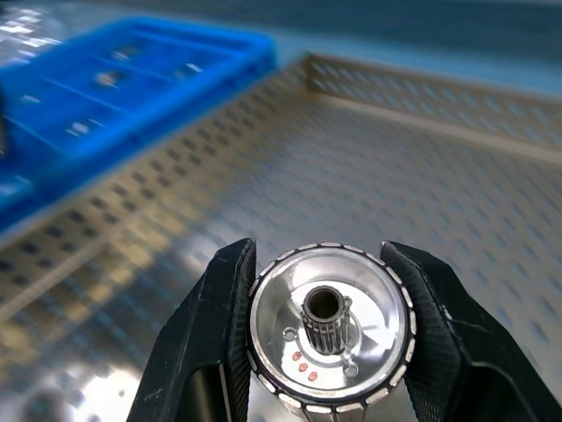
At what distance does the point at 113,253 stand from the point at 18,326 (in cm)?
6.2

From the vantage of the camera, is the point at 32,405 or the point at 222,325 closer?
the point at 222,325

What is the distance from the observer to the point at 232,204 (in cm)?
24.6

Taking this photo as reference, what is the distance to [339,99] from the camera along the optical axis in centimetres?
32.0

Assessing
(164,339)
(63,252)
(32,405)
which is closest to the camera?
(164,339)

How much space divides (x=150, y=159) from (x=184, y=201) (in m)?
0.038

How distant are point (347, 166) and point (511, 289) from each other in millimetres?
128

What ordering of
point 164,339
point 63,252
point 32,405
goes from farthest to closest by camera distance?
point 63,252 → point 32,405 → point 164,339

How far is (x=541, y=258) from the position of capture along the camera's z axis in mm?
189

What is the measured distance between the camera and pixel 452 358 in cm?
6.2

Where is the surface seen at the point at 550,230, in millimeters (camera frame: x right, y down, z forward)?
(151, 11, 200)

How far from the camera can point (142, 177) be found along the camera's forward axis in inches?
9.73

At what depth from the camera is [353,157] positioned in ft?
0.875

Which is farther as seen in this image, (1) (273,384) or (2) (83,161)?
(2) (83,161)

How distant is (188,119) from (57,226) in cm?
11.8

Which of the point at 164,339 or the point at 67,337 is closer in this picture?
the point at 164,339

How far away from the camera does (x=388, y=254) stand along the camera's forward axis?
9.3 cm

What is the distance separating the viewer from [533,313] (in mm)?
169

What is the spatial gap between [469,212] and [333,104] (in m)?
0.155

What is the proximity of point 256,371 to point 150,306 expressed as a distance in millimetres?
143

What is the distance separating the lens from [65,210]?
8.49 inches

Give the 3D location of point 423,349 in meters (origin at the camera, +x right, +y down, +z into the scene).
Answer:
(0.029, 0.029, 0.073)

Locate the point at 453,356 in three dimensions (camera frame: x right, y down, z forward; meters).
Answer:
(0.030, 0.025, 0.061)
